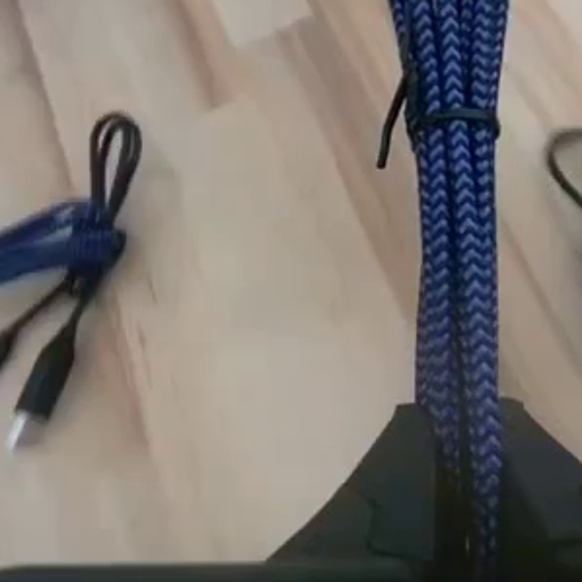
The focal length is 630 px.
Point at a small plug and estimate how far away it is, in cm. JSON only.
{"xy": [51, 368], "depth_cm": 24.9}
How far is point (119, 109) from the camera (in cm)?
29.7
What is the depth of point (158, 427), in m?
0.245
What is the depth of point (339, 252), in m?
0.257
